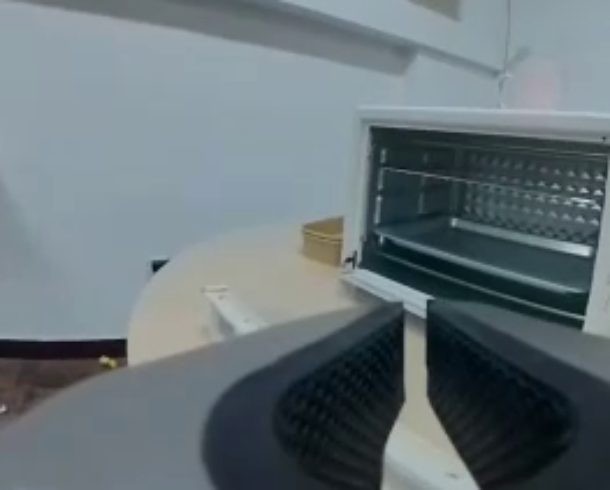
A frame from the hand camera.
Question: Camera distance of the spot at pixel <360, 221>?
Options: 50 cm | 86 cm | 29 cm
Answer: 50 cm

Question: Camera distance of the spot at pixel <240, 15>?
Options: 214 cm | 120 cm | 68 cm
Answer: 120 cm

Question: Camera distance of the spot at pixel <284, 198>?
Options: 270 cm | 153 cm
Answer: 153 cm

Question: Camera distance of the spot at pixel <369, 296>?
Options: 51 cm | 27 cm
Answer: 51 cm

Question: Camera distance of the spot at pixel <536, 277>?
Options: 33 cm | 21 cm | 13 cm
Answer: 33 cm

Question: Camera distance of the spot at pixel <372, 166>?
Options: 22 cm | 104 cm | 10 cm | 48 cm
Answer: 48 cm

Question: If you measured straight from the spot at pixel <369, 296> to the spot at pixel <360, 221> with a ruler, what would you get?
Options: 34 cm | 11 cm | 19 cm
Answer: 11 cm

